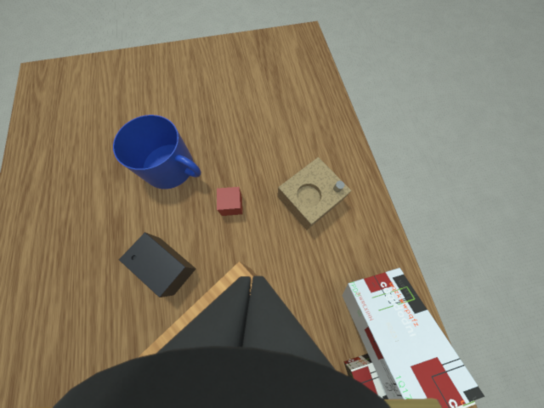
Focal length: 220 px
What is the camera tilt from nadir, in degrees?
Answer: 19
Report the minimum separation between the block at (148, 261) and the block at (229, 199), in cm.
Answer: 8.1
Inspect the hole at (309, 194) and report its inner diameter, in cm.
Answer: 3.5
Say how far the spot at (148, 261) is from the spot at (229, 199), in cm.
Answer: 13.0
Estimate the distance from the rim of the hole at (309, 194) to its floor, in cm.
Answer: 1.0
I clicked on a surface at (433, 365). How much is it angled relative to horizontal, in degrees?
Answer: 21
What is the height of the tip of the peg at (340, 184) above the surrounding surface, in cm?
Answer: 1.4
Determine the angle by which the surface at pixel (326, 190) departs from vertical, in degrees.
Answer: 90
